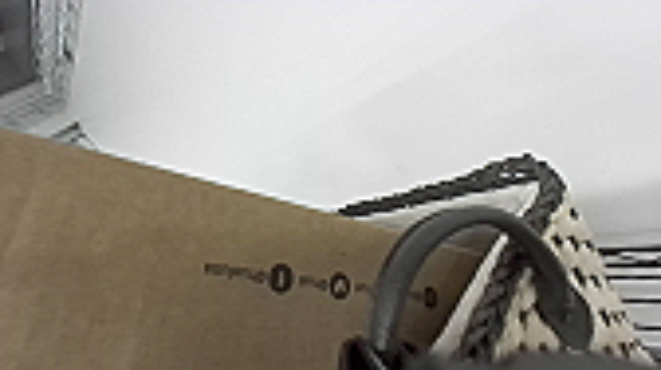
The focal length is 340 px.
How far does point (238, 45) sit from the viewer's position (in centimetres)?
61.6

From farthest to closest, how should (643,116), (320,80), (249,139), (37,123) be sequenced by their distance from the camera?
(37,123) > (249,139) > (320,80) > (643,116)

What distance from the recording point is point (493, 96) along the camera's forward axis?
0.40 metres

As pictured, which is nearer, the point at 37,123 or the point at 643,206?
the point at 643,206

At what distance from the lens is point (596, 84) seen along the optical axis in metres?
0.34

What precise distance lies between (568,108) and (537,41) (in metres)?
0.08

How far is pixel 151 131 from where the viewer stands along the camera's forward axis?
1.05 m

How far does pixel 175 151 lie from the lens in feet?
3.39

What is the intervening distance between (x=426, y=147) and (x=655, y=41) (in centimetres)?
25.4

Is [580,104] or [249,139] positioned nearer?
[580,104]

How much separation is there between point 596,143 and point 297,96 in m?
0.42

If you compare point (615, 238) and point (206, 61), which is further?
point (206, 61)

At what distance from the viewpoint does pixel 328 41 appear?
0.50m

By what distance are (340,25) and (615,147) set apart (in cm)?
35.6

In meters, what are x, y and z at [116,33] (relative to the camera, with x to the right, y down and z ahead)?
(-0.506, -0.382, 0.843)

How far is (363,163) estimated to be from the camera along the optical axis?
591 millimetres

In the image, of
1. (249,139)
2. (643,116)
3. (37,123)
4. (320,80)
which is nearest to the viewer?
(643,116)

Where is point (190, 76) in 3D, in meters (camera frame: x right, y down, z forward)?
(-0.288, -0.246, 0.757)

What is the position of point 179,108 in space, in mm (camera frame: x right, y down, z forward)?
(-359, -202, 867)

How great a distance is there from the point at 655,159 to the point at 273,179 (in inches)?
24.96

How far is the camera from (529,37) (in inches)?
13.81

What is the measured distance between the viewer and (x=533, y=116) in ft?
1.27
